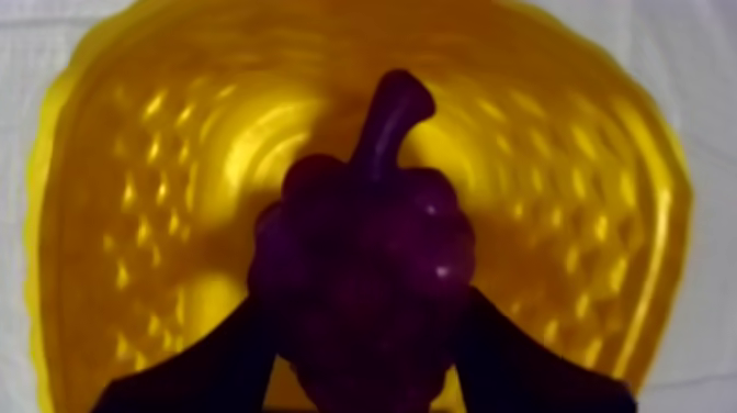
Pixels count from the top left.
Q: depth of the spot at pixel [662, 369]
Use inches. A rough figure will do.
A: 10 inches
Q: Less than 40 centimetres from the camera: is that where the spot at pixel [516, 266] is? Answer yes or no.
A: yes
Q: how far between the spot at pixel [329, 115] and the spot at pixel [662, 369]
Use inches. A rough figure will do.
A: 11 inches
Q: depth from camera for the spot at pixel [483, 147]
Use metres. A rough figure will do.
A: 0.18 metres
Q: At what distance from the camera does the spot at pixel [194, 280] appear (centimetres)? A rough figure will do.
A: 18 centimetres
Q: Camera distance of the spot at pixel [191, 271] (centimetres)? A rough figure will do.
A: 17 centimetres
